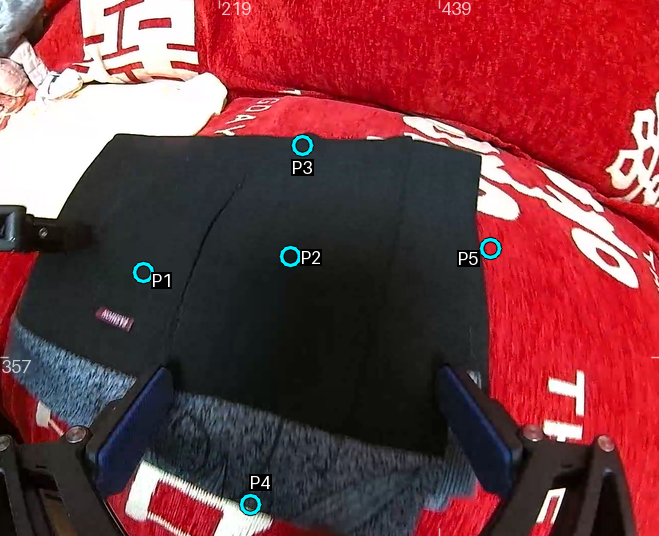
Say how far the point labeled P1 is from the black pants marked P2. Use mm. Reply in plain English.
My estimate is 69 mm.

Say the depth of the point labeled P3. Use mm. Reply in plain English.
164 mm, roughly.

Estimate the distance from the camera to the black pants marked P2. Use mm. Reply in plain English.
Roughly 128 mm from the viewpoint.

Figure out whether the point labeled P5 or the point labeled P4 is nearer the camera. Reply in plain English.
The point labeled P4 is nearer.

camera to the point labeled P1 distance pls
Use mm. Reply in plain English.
Around 125 mm.

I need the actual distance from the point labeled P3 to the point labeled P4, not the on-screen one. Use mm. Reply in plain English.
About 173 mm apart.

